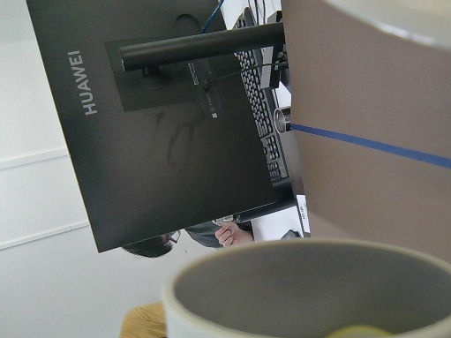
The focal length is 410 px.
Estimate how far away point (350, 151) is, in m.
0.54
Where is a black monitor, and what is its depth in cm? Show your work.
Pixel: (162, 140)
Endpoints: (62, 126), (239, 76)
Apparent span = √((239 - 62)² + (126 - 76)²) = 184 px
Actual span ≈ 31.4 cm
Distance = focal length × actual span / apparent span = 410 × 31.4 / 184 = 70.0 cm
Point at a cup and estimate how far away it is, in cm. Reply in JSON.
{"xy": [252, 309], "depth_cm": 14.7}
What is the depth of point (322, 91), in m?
0.56
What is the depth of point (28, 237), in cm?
230.2
